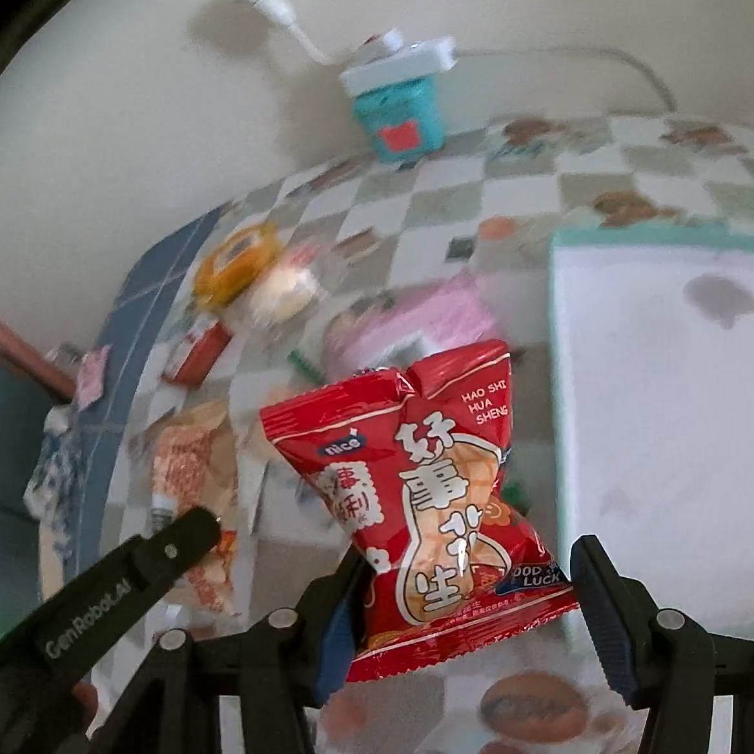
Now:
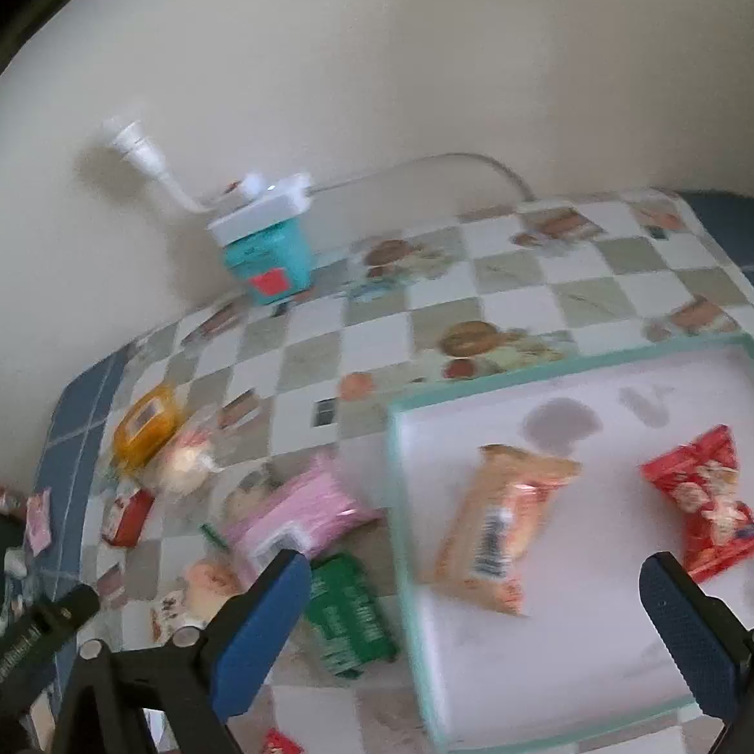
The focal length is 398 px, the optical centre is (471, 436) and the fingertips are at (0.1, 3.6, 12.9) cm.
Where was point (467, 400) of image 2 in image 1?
[631, 251]
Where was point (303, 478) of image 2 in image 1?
[440, 290]
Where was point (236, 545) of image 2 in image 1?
[341, 357]
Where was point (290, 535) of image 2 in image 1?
[417, 346]
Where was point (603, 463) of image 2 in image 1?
out of view
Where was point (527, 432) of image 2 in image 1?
[688, 296]
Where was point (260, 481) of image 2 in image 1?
[375, 305]
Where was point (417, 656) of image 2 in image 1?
[565, 506]
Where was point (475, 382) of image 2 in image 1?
[642, 231]
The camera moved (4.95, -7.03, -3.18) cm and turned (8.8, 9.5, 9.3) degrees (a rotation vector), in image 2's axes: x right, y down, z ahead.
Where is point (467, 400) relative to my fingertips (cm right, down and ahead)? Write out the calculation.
Match in image 1: (631, 251)
Lens distortion: too large to triangulate
Estimated depth ≈ 28.9 cm
Right of the camera = (x − centre x) × depth ÷ focal length = (467 − 471) × 28.9 ÷ 398 = -0.3 cm
Down from the camera = (y − centre y) × depth ÷ focal length = (400 − 436) × 28.9 ÷ 398 = -2.6 cm
From the fingertips = (right, down, depth) − fingertips = (-0.3, -2.6, 28.9) − (0.1, 3.6, 12.9) = (-0.4, -6.2, 16.0) cm
Is that point where the fingertips would close? no
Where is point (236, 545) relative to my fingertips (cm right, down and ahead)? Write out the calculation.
Match in image 1: (341, 357)
Lens distortion: too large to triangulate
Estimated depth ≈ 22.1 cm
Right of the camera ≈ -15.4 cm
Down from the camera ≈ 7.2 cm
From the fingertips = (right, down, depth) − fingertips = (-15.4, 7.2, 22.1) − (0.1, 3.6, 12.9) = (-15.5, 3.6, 9.2) cm
Is that point where the fingertips would close? no
